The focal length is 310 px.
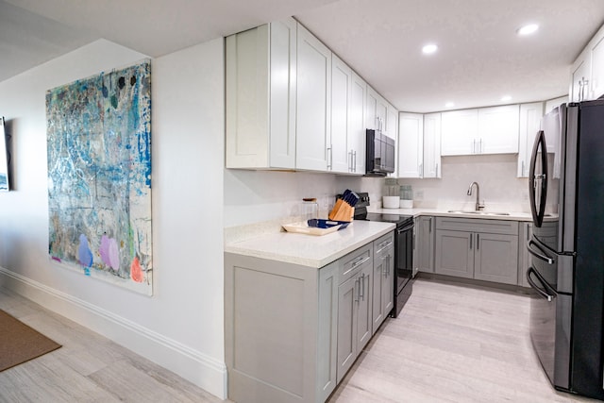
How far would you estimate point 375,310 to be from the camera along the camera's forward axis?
8.09 feet

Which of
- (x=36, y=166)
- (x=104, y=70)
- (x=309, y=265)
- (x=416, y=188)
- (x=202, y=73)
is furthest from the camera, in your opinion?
(x=416, y=188)

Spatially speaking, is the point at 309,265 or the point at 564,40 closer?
the point at 309,265

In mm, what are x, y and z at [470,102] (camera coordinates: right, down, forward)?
(2146, -1262, 3953)

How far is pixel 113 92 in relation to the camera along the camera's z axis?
2.36m

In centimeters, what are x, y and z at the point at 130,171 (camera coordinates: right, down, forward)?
(-126, -22, 228)

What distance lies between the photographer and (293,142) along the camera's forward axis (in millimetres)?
2020

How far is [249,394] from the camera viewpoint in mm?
1821

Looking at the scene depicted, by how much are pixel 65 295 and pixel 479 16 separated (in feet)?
13.3

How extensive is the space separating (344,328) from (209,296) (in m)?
0.88

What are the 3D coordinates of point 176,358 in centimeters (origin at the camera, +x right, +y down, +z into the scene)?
(-85, 107, 212)

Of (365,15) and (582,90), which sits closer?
(365,15)

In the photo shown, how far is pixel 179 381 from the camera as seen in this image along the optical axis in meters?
2.04

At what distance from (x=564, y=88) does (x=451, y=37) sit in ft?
6.83

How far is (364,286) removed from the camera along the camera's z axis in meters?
2.21

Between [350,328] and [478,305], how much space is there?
2.16 m

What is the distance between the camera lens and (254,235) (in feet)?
6.98

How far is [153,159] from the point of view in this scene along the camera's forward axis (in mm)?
2186

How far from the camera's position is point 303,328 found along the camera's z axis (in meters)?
1.63

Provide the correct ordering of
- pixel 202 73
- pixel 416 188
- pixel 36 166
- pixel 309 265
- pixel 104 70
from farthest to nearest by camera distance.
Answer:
1. pixel 416 188
2. pixel 36 166
3. pixel 104 70
4. pixel 202 73
5. pixel 309 265

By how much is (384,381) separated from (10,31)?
12.5 ft

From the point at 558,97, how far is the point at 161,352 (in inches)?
191

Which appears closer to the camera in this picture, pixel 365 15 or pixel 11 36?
pixel 365 15
